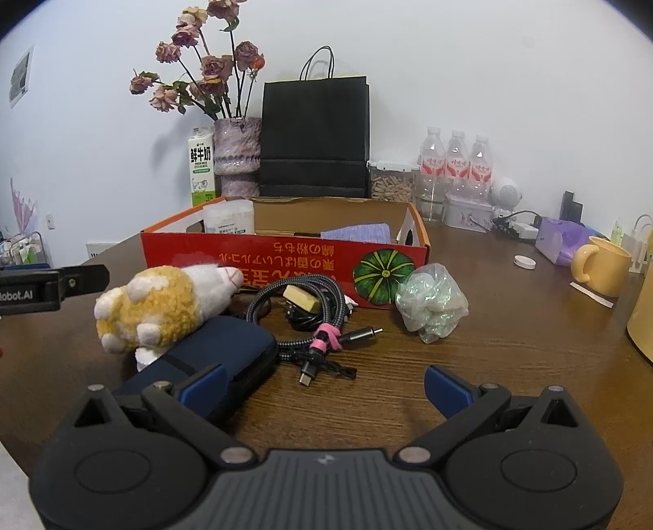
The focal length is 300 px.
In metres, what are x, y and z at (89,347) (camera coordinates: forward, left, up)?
(0.230, 0.237, -0.053)

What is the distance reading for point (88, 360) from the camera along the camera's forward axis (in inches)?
8.39

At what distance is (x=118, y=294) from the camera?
19.2 centimetres

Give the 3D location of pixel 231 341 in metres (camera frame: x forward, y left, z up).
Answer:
(0.202, 0.066, -0.033)

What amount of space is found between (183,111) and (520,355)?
81.9cm

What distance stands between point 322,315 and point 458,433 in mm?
196

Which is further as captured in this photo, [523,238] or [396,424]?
[523,238]

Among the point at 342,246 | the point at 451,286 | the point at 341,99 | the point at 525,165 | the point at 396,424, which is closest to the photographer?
the point at 396,424

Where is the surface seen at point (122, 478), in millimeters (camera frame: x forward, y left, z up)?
(40, 39, -35)

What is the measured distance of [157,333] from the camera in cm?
18.6

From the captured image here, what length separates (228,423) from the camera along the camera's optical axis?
0.176 m

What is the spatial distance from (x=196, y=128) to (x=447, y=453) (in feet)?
2.929

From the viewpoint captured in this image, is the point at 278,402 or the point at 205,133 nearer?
the point at 278,402

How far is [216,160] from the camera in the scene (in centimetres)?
68.2

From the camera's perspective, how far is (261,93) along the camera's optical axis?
0.685m

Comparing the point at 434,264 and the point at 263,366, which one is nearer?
the point at 263,366

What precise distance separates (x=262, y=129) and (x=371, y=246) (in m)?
0.541

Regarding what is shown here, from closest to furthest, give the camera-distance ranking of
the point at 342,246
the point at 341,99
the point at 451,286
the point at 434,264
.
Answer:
1. the point at 451,286
2. the point at 434,264
3. the point at 342,246
4. the point at 341,99

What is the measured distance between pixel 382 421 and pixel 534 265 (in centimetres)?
41.0

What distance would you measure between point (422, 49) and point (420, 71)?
0.216 feet

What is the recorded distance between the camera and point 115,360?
0.218m

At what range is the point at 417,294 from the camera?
0.241m

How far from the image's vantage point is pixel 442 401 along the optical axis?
11.3 centimetres
